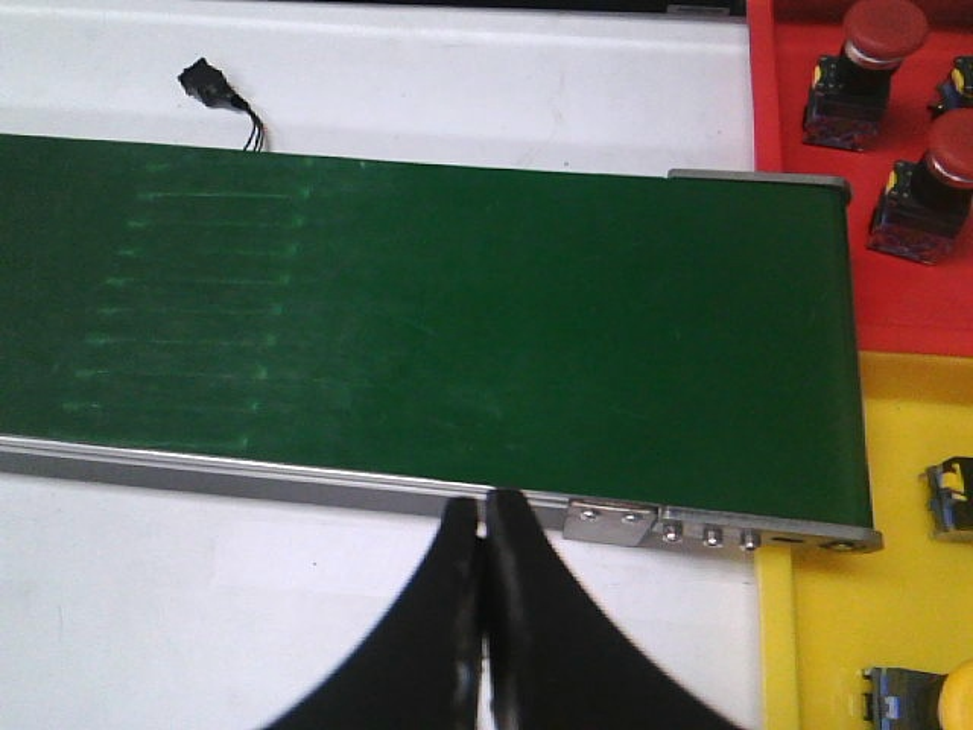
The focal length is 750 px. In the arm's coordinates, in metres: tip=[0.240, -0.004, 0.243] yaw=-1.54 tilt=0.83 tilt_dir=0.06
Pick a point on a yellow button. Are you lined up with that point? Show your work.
Yellow button: pixel (958, 688)
Spot straight below the gripper: (514, 651)
Gap right in the image ≈ 0.142 m
Gap up in the image ≈ -0.014 m
Image right, in the arm's axes = (cos(yaw), sin(yaw)) = (cos(-1.54), sin(-1.54)) = (0.031, -1.000)
Image up, in the arm's axes = (-sin(yaw), cos(yaw)) = (1.000, 0.031)
Move = gap right × image right + gap up × image up = 0.142 × (0.031, -1.000) + (-0.014) × (1.000, 0.031) = (-0.010, -0.142) m
New position = tip + move = (0.240, -0.004) + (-0.010, -0.142) = (0.230, -0.146) m
Distance to move = √((-0.010)² + (-0.142)²) = 0.142 m
Lined up (within 0.02 m)? 0.142 ≥ 0.02, so no
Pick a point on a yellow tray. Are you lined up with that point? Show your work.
Yellow tray: pixel (839, 615)
Spot straight below the gripper: (514, 651)
Gap right in the image ≈ 0.139 m
Gap up in the image ≈ 0.018 m
Image right, in the arm's axes = (cos(yaw), sin(yaw)) = (cos(-1.54), sin(-1.54)) = (0.031, -1.000)
Image up, in the arm's axes = (-sin(yaw), cos(yaw)) = (1.000, 0.031)
Move = gap right × image right + gap up × image up = 0.139 × (0.031, -1.000) + 0.018 × (1.000, 0.031) = (0.022, -0.138) m
New position = tip + move = (0.240, -0.004) + (0.022, -0.138) = (0.262, -0.142) m
Distance to move = √(0.022² + (-0.138)²) = 0.140 m
Lined up (within 0.02 m)? 0.140 ≥ 0.02, so no
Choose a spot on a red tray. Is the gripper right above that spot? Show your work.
Red tray: pixel (914, 307)
Spot straight below the gripper: (514, 651)
Gap right in the image ≈ 0.205 m
Gap up in the image ≈ 0.162 m
Image right, in the arm's axes = (cos(yaw), sin(yaw)) = (cos(-1.54), sin(-1.54)) = (0.031, -1.000)
Image up, in the arm's axes = (-sin(yaw), cos(yaw)) = (1.000, 0.031)
Move = gap right × image right + gap up × image up = 0.205 × (0.031, -1.000) + 0.162 × (1.000, 0.031) = (0.168, -0.200) m
New position = tip + move = (0.240, -0.004) + (0.168, -0.200) = (0.408, -0.204) m
Distance to move = √(0.168² + (-0.200)²) = 0.261 m
Lined up (within 0.02 m)? 0.261 ≥ 0.02, so no
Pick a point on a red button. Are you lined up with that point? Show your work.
Red button: pixel (887, 29)
Spot straight below the gripper: (514, 651)
Gap right in the image ≈ 0.185 m
Gap up in the image ≈ 0.268 m
Image right, in the arm's axes = (cos(yaw), sin(yaw)) = (cos(-1.54), sin(-1.54)) = (0.031, -1.000)
Image up, in the arm's axes = (-sin(yaw), cos(yaw)) = (1.000, 0.031)
Move = gap right × image right + gap up × image up = 0.185 × (0.031, -1.000) + 0.268 × (1.000, 0.031) = (0.274, -0.177) m
New position = tip + move = (0.240, -0.004) + (0.274, -0.177) = (0.514, -0.181) m
Distance to move = √(0.274² + (-0.177)²) = 0.326 m
Lined up (within 0.02 m)? 0.326 ≥ 0.02, so no
